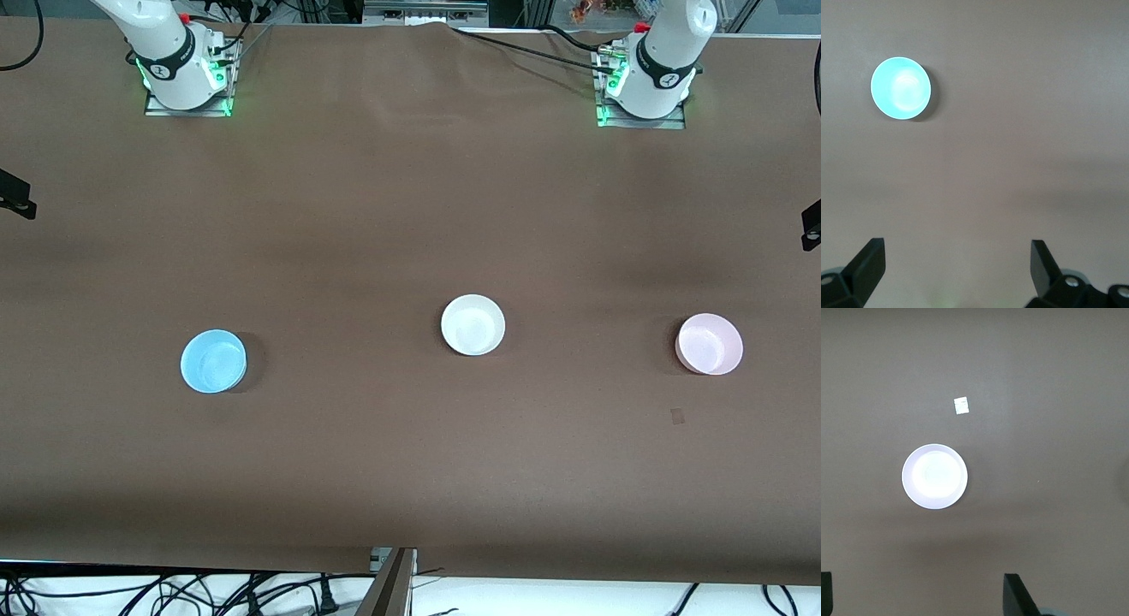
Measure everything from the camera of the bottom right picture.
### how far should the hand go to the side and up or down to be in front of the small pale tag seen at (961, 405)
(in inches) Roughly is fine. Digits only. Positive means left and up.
-2, +6

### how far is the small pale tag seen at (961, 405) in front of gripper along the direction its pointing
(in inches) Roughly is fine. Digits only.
16

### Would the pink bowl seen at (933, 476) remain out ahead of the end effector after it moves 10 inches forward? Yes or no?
yes

